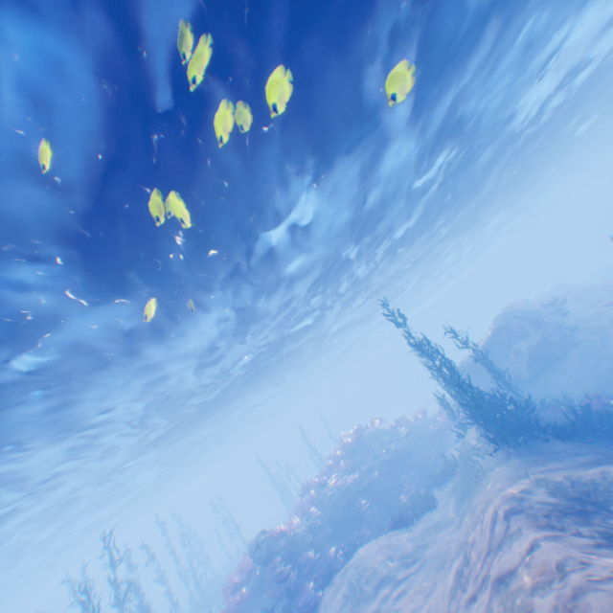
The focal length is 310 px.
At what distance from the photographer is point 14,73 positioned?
4699mm

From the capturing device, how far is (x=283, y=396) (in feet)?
149

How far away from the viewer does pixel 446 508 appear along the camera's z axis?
42.5 feet

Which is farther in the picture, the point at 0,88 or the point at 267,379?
the point at 267,379

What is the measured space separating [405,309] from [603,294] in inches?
1027

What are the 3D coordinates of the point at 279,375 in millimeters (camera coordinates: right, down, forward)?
(-2911, 7406, 32688)

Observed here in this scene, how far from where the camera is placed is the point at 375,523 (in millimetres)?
16766

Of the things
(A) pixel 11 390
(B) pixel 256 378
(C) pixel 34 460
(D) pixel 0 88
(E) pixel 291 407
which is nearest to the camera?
(D) pixel 0 88

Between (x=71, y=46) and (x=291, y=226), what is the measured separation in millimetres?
8150

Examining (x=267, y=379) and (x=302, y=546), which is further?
(x=267, y=379)

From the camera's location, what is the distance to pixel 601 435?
9906mm

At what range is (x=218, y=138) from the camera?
15.5ft

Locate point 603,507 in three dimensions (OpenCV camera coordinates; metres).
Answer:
(5.42, 3.66, 5.59)

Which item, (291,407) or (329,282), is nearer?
(329,282)

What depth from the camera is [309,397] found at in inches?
2776

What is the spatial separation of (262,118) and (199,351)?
12.1 metres

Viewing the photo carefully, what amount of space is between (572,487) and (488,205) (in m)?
28.4

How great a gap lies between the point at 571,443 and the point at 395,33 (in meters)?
12.9

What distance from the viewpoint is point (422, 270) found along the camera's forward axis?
1350 inches

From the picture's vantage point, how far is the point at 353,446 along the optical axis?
23.7 metres

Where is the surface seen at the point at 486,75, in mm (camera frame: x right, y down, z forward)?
(7109, -9156, 12133)

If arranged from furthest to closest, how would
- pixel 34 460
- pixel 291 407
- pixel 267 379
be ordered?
pixel 291 407 → pixel 267 379 → pixel 34 460

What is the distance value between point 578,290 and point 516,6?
2595 cm
